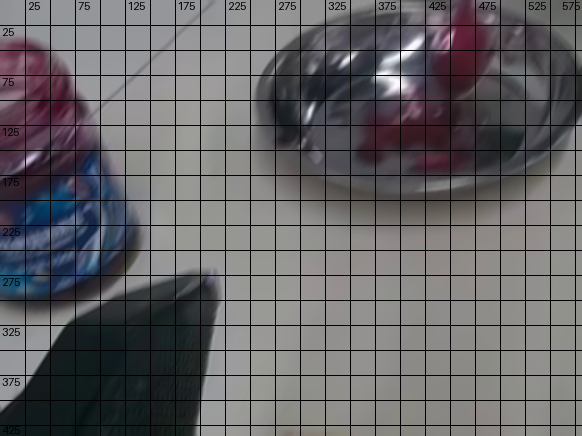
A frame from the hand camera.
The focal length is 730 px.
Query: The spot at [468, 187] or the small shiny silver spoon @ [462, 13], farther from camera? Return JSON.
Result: {"estimate": "small shiny silver spoon @ [462, 13]"}
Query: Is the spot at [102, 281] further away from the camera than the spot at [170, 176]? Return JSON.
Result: {"estimate": false}
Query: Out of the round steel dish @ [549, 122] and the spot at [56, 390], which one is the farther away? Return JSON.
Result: {"estimate": "round steel dish @ [549, 122]"}
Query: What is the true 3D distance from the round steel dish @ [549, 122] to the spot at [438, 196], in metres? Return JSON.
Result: {"estimate_m": 0.05}
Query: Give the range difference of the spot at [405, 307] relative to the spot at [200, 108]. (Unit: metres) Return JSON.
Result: {"estimate_m": -0.11}
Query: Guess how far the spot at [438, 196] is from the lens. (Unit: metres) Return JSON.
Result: {"estimate_m": 0.29}
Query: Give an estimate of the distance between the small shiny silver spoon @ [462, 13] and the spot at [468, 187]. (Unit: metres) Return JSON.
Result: {"estimate_m": 0.09}
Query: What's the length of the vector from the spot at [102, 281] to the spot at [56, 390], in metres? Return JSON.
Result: {"estimate_m": 0.21}
